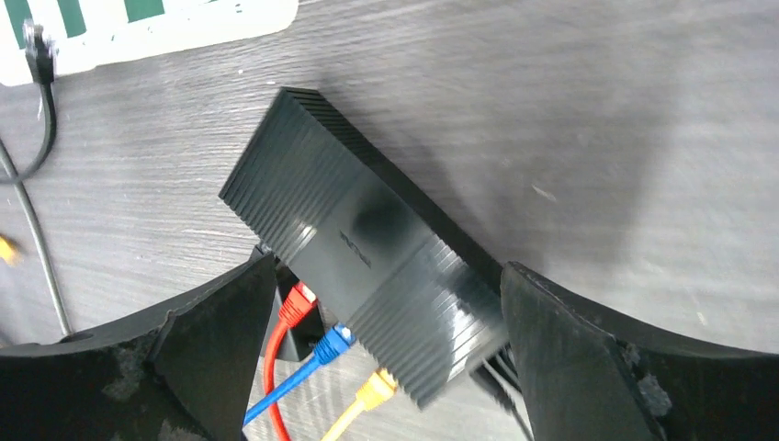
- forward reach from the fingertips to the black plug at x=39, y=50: 7.4in.
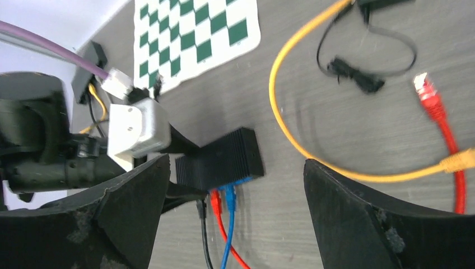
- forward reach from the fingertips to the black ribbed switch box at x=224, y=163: 3.7in.
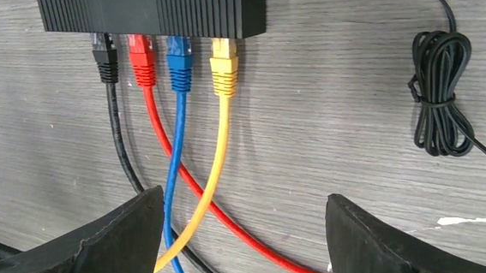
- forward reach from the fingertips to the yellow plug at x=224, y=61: 3.4in.
